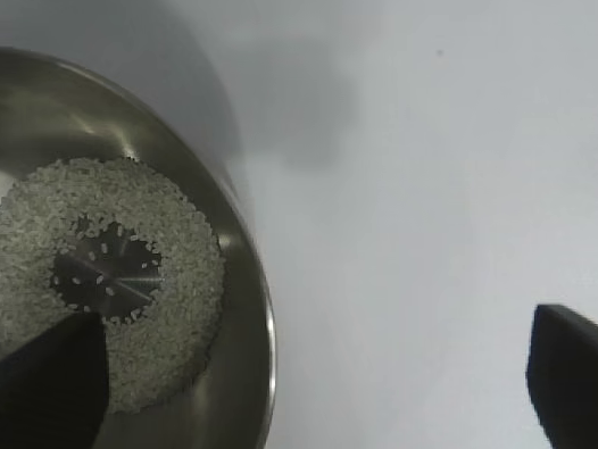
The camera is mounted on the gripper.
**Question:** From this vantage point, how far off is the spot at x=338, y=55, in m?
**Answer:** Somewhere near 0.280 metres.

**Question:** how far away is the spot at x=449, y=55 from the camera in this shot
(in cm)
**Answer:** 27.4 centimetres or so.

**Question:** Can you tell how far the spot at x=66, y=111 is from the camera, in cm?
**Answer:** Roughly 26.3 centimetres.

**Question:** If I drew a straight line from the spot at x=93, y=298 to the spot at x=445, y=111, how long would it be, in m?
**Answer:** Roughly 0.193 metres in a straight line.

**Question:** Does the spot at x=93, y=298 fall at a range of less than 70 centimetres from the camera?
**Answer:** yes

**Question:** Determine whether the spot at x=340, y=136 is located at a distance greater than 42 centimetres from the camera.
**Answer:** no

